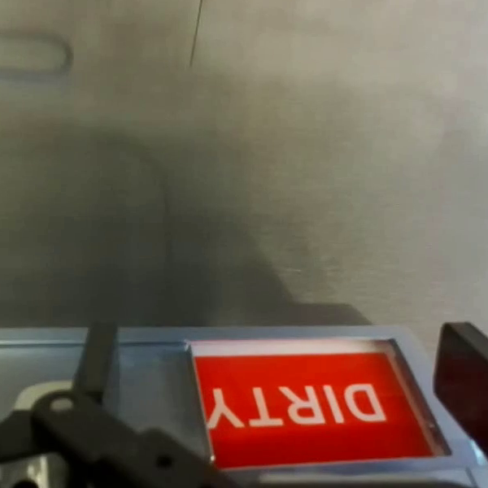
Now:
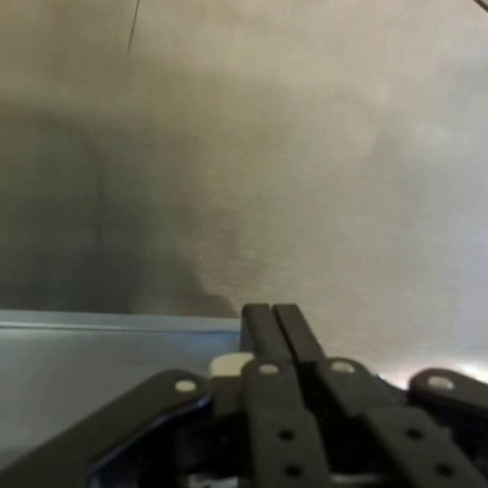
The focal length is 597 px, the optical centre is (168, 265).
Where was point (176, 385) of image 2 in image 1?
on the gripper
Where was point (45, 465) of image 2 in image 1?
on the gripper
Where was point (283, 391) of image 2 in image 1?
on the gripper
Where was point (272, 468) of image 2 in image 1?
on the gripper
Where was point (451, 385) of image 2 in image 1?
on the gripper
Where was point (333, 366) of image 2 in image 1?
on the gripper
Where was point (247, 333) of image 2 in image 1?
on the gripper
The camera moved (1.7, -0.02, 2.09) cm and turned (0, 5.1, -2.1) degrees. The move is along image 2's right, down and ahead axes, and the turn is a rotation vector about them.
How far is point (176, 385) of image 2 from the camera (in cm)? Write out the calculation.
Same point in image 1: it moves with the camera, so can't triangulate
Depth ≈ 11.9 cm
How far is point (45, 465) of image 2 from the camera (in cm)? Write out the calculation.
Same point in image 1: it moves with the camera, so can't triangulate
Depth ≈ 9.6 cm
